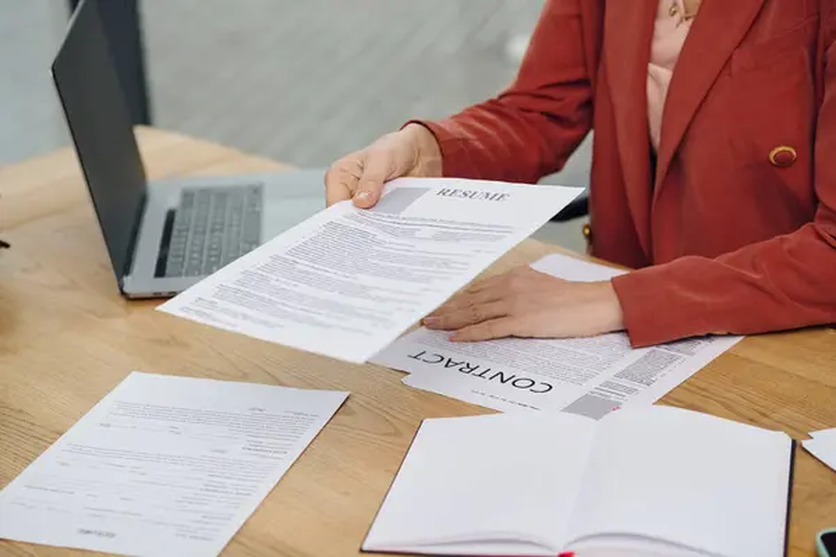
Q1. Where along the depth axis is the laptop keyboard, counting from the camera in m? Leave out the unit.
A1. 1.75

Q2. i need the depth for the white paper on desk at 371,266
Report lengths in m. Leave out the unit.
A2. 1.35

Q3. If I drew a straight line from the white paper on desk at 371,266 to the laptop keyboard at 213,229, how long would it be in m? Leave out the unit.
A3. 0.43

